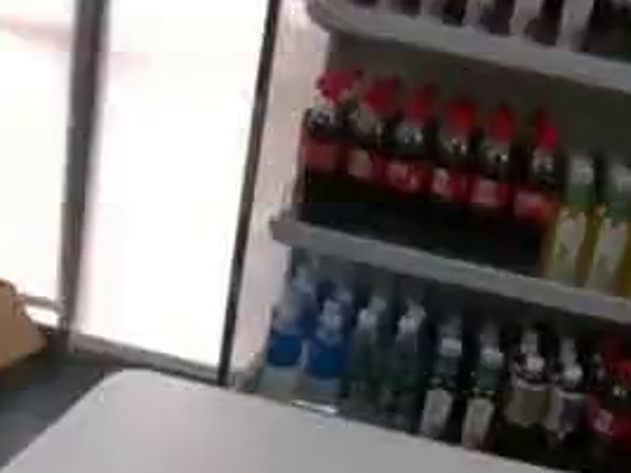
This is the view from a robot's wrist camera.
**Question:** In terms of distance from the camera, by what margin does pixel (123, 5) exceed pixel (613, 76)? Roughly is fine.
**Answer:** 0.8 m.

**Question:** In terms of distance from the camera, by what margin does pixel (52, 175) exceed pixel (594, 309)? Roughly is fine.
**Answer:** 0.9 m.

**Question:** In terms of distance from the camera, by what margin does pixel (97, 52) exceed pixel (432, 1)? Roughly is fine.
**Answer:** 0.7 m.

